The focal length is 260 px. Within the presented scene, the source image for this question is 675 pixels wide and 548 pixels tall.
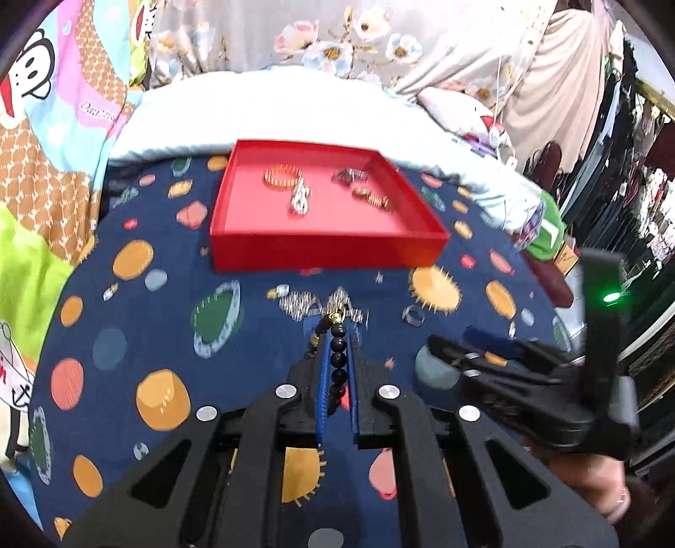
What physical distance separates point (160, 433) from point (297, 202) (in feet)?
0.945

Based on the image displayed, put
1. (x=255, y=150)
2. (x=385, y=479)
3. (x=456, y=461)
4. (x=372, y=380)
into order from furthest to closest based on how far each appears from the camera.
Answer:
(x=255, y=150), (x=385, y=479), (x=372, y=380), (x=456, y=461)

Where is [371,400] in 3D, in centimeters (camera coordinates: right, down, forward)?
(1.1, 4.0, 7.4)

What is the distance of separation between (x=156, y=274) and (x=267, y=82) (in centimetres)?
91.5

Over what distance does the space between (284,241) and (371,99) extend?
0.977 metres

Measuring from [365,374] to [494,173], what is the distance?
79.9 cm

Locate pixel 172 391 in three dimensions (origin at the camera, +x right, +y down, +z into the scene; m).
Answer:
(-0.123, 0.088, 0.150)

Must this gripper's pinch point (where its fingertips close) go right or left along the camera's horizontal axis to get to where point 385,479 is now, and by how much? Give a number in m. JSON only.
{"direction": "right", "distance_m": 0.035}

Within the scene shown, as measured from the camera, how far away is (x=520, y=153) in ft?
3.348

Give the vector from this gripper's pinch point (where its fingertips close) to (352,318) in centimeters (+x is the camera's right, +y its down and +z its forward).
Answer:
(1.4, 0.6, 10.2)

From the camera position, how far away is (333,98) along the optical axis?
29.61 inches

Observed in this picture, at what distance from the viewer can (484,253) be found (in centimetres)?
35.9

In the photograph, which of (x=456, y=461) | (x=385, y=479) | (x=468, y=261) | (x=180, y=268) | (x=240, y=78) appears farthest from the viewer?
(x=240, y=78)

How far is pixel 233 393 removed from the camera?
0.539 feet

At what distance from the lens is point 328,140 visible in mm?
434

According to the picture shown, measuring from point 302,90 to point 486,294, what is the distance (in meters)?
0.899

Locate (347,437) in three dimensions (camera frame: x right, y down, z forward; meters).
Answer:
(0.007, 0.118, 0.160)

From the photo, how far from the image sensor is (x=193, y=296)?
8.22 inches

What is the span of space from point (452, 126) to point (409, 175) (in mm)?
637

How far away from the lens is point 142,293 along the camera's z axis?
0.639 ft

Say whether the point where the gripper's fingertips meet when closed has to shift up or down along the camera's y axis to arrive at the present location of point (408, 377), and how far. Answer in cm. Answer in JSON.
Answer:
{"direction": "down", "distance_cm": 5.3}

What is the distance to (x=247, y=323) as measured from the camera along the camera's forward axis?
205mm

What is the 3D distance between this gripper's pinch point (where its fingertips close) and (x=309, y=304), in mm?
105

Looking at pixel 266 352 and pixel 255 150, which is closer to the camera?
pixel 266 352

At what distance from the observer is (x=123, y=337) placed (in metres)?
0.161

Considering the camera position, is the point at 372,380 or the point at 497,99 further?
the point at 497,99
